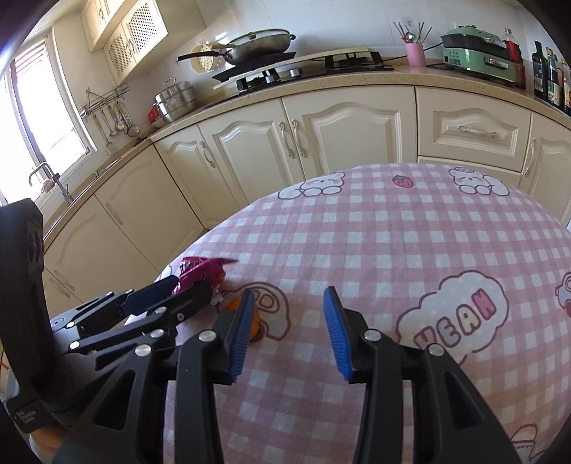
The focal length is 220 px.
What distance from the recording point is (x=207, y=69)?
1.020m

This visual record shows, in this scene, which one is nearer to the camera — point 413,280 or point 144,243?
point 413,280

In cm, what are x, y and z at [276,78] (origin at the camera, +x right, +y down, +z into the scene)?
(-3.9, -57.7, 63.5)

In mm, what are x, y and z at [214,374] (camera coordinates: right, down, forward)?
(-26, 47, 64)

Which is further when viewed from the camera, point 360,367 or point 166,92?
point 166,92

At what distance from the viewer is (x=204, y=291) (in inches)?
5.75

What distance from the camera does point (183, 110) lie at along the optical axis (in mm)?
1114

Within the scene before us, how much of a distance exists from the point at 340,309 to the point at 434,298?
0.251ft

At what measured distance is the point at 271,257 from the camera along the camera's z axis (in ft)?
0.611

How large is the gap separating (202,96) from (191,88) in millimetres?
132

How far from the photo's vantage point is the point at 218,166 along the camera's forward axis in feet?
3.006

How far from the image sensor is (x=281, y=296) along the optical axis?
6.20 inches

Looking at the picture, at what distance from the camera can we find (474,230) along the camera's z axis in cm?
13.8

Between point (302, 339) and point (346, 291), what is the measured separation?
44 millimetres

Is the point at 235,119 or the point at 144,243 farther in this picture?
the point at 144,243

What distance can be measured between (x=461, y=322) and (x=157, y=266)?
51.55 inches

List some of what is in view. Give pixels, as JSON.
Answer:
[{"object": "orange scrap", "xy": [256, 325]}]

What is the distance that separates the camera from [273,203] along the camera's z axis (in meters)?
0.240
